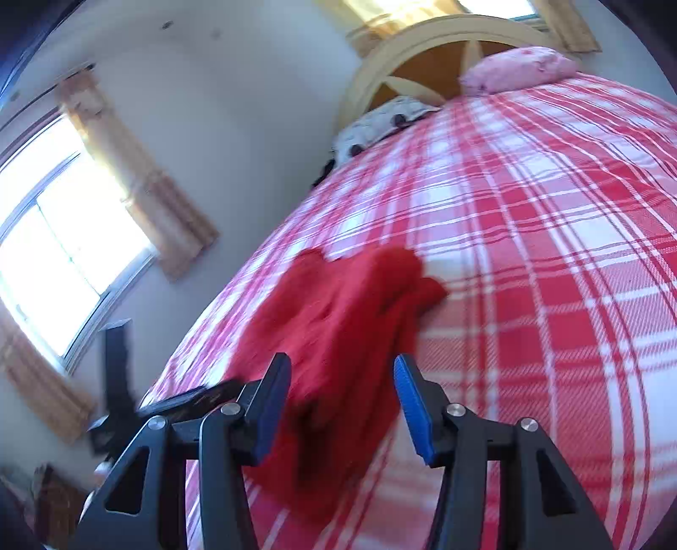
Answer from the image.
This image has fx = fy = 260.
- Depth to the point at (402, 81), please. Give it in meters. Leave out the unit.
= 1.157
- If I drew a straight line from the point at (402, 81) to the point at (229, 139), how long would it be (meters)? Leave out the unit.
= 1.280
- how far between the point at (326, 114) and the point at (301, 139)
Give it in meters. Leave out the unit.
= 0.314
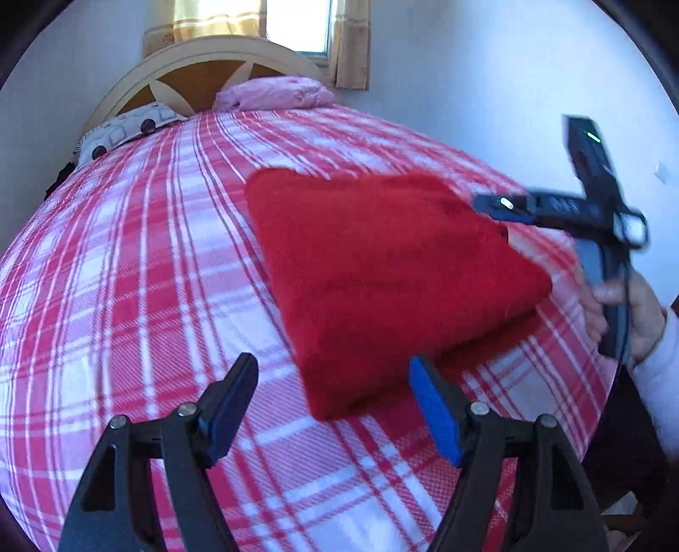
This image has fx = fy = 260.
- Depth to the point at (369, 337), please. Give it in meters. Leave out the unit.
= 0.140
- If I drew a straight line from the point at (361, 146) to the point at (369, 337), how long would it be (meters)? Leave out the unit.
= 0.555
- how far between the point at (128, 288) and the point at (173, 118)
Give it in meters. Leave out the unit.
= 1.200
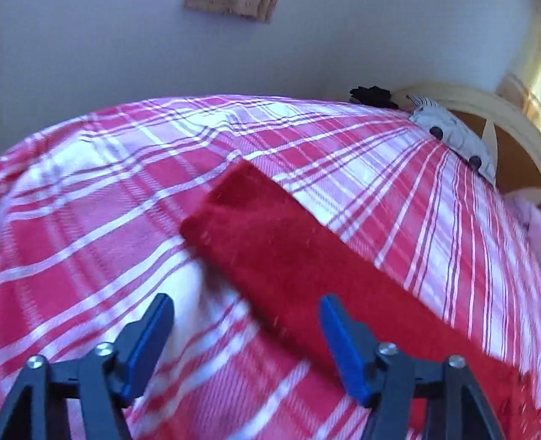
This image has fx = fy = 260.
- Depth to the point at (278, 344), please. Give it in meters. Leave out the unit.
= 0.124
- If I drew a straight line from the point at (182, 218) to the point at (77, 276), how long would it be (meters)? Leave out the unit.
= 0.072
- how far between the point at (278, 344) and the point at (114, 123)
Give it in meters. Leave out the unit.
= 0.229
